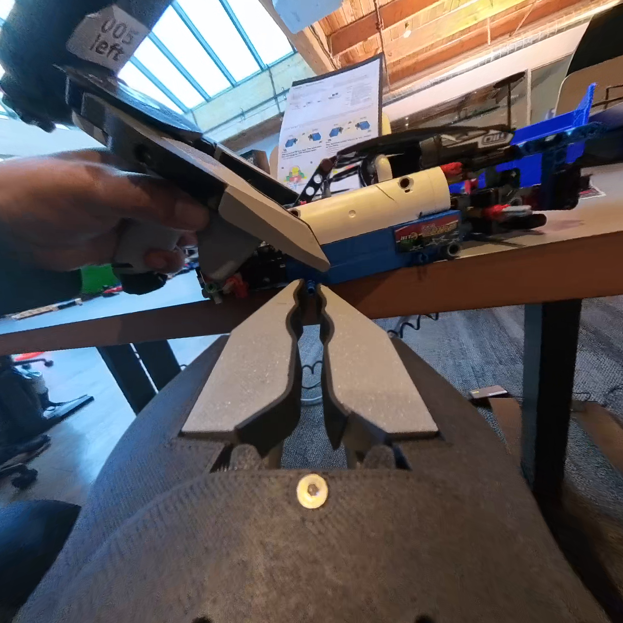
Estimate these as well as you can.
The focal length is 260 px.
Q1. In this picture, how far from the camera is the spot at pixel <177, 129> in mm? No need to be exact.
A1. 142 mm.

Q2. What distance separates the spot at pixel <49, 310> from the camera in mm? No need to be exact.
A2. 467 mm.

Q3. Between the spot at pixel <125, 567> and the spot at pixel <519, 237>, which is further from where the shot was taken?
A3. The spot at pixel <519, 237>.

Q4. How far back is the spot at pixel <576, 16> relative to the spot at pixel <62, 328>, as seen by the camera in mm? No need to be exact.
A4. 4136 mm.

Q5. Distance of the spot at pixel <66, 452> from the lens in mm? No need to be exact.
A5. 1253 mm.

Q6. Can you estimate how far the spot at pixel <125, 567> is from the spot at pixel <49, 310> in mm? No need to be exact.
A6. 614 mm.

